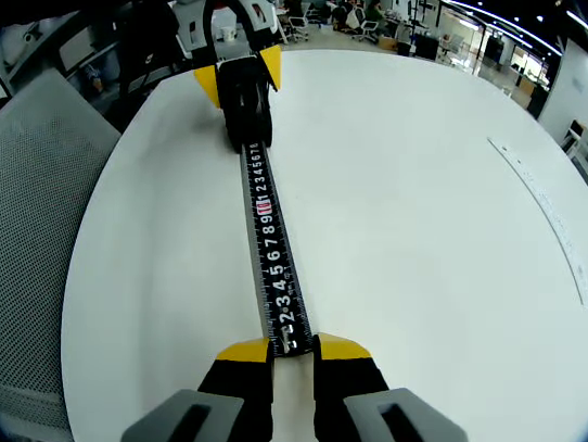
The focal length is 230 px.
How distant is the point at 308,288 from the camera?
0.466ft

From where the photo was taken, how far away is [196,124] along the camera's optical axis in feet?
0.872

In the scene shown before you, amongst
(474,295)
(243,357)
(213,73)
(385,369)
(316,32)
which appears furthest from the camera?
(316,32)

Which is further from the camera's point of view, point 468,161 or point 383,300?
point 468,161

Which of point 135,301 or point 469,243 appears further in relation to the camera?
point 469,243

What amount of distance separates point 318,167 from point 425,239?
11.2cm

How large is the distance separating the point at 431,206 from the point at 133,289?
0.839 ft

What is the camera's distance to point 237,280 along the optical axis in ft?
0.477

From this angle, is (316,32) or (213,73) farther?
(316,32)

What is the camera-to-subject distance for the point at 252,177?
0.186 m

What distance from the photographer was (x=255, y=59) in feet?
0.603

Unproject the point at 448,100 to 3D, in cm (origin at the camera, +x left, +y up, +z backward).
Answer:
(-30.6, 24.0, -33.2)

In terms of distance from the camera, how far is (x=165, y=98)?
35.0 cm

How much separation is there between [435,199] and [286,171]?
140mm

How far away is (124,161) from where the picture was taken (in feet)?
0.775

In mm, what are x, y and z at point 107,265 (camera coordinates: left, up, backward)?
(162, -37, -150)

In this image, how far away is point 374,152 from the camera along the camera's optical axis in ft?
0.719

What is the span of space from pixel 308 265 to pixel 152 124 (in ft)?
1.055

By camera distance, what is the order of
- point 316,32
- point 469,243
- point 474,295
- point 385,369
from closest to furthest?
1. point 385,369
2. point 474,295
3. point 469,243
4. point 316,32

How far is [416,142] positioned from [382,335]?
0.709ft

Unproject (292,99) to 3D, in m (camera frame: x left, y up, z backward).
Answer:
(0.001, 0.170, -0.291)

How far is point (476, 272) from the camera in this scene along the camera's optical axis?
0.141 m
